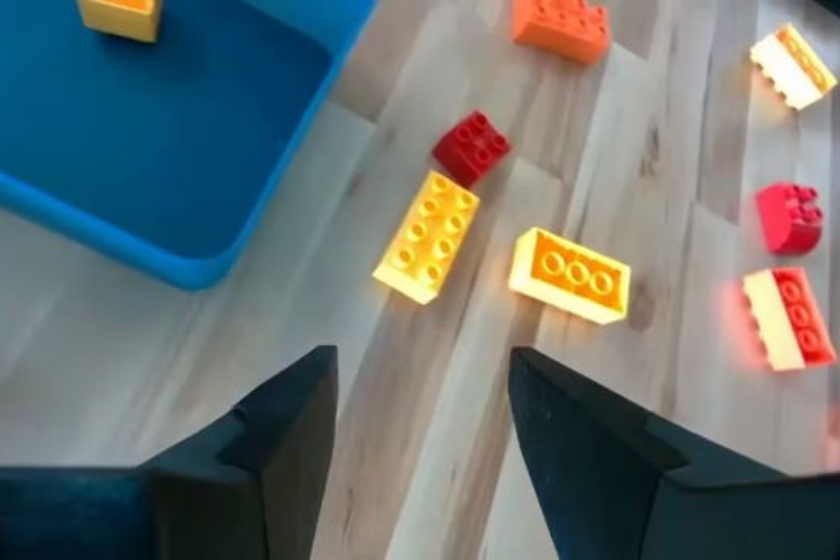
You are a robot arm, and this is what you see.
[INFO] end effector to the orange brick at (560, 25) axial: 278 mm
[INFO] end effector to the red block at (470, 148) axial: 196 mm
[INFO] the orange brick at (560, 25) lateral offset: right: 106 mm
